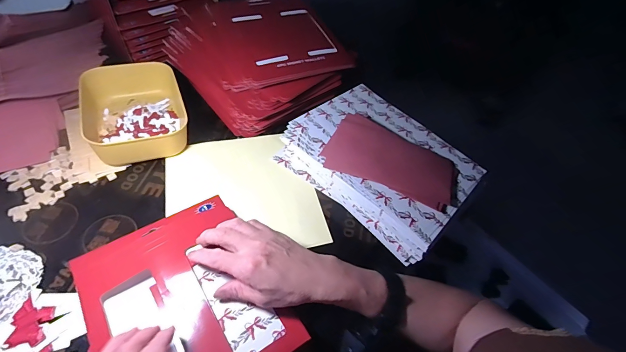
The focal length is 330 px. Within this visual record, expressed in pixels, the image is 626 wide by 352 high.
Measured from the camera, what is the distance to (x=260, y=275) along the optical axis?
339 mm

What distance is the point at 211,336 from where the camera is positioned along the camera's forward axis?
348mm

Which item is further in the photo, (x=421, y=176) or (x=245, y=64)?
(x=245, y=64)

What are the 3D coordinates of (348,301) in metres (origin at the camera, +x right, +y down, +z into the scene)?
(0.038, 0.135, 0.352)

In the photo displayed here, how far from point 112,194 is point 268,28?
393mm

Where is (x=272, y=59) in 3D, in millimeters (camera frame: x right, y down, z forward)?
(-70, -200, 564)

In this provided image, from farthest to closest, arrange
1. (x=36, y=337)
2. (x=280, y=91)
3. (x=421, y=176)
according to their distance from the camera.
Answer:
(x=280, y=91) > (x=421, y=176) > (x=36, y=337)

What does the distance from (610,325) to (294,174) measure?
847 mm

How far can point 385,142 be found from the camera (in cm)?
50.2

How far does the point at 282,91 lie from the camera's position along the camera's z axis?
536 mm

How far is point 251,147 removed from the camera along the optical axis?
1.796ft

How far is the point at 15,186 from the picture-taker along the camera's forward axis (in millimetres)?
455

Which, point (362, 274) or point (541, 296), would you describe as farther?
point (541, 296)

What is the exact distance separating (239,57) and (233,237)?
0.339 m

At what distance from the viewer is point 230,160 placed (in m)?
0.535

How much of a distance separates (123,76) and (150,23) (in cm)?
13.3

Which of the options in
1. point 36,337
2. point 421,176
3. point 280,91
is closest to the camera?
point 36,337

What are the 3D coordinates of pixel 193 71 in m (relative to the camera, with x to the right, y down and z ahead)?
(-0.212, -0.185, 0.584)

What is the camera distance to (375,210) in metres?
0.443

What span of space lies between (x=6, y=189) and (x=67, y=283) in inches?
7.24

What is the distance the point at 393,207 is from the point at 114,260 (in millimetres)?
356

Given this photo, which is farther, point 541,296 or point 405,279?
point 541,296

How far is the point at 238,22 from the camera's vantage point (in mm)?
618
